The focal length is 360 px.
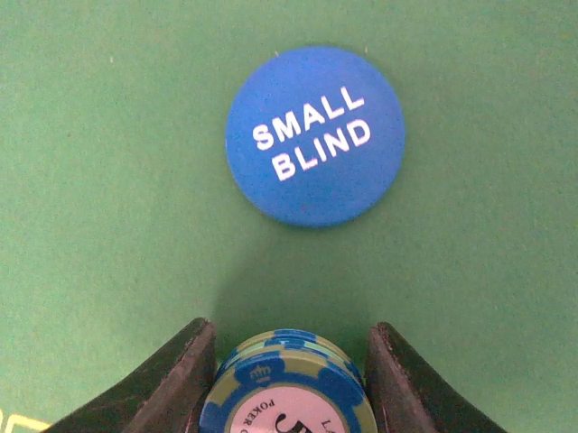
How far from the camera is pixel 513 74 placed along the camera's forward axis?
0.096 meters

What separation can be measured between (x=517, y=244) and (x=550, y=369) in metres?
0.035

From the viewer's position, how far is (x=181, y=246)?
0.102m

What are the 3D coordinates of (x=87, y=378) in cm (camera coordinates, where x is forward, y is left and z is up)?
(10.3, 6.0, -4.8)

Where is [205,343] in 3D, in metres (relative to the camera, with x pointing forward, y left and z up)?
(0.080, 0.019, -0.029)

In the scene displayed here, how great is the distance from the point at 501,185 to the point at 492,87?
0.089ft

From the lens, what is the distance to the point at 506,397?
0.096 metres

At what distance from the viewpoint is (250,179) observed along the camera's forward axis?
3.77 inches

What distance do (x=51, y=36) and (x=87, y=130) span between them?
0.030 meters

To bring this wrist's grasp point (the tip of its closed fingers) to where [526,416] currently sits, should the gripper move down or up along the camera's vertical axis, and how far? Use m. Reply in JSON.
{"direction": "down", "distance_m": 0.021}

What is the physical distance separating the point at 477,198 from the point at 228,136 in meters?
0.070

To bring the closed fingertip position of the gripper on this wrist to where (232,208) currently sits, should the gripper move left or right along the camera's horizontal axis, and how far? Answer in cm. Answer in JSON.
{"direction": "left", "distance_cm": 1.7}

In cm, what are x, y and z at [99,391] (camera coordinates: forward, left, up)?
(10.3, 5.6, -5.1)

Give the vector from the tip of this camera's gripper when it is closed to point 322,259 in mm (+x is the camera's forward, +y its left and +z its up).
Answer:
(4, -8, 22)

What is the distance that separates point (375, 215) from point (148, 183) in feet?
0.215

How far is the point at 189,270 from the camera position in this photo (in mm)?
101

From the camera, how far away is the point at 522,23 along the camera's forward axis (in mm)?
96

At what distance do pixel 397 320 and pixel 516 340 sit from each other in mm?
32

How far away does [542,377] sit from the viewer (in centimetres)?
9.5

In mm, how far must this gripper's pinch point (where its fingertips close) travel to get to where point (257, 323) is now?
12

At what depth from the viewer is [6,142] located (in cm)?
10.5

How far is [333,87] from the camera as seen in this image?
0.094m
